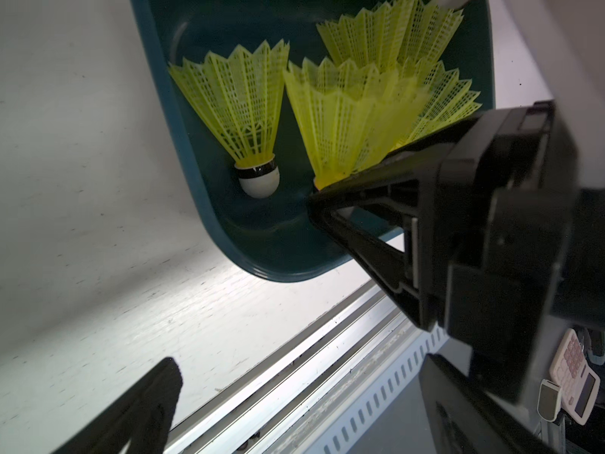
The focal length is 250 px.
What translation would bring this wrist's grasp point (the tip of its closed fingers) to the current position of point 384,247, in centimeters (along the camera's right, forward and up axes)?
(3.7, 2.2, 4.0)

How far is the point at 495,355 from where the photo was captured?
7.0cm

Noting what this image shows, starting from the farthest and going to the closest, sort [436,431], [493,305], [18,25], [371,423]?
[371,423]
[18,25]
[436,431]
[493,305]

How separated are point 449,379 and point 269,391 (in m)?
0.16

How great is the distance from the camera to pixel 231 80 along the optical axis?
5.08 inches

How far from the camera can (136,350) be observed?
0.15 meters

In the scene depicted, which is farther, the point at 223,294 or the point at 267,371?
the point at 267,371

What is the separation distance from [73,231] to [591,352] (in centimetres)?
93.7

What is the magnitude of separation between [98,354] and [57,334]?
2.2 centimetres

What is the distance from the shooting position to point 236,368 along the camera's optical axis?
185 mm

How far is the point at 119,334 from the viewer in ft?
0.48

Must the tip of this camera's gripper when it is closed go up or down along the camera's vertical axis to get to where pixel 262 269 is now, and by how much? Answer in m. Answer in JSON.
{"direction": "up", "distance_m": 0.031}

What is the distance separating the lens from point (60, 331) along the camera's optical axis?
135mm

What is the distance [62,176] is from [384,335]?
27.6 cm

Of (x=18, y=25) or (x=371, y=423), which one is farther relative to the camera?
(x=371, y=423)

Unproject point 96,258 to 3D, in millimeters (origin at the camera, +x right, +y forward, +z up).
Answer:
(-112, 139, -16)

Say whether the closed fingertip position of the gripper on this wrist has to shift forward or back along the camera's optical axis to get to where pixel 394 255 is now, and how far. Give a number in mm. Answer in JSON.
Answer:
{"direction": "forward", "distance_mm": 18}

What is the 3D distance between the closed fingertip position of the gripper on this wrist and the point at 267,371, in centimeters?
12.0

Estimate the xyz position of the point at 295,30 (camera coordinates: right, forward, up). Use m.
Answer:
(-0.005, 0.177, 0.129)

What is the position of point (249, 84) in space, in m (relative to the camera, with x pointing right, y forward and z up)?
(-0.028, 0.132, 0.070)

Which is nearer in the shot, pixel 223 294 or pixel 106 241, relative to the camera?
pixel 106 241

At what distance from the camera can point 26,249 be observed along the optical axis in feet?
0.41

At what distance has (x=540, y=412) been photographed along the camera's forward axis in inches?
19.83

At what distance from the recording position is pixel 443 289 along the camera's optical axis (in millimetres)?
86

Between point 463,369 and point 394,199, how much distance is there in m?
0.36

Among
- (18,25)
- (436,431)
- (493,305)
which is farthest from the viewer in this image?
(18,25)

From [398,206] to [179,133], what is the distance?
87mm
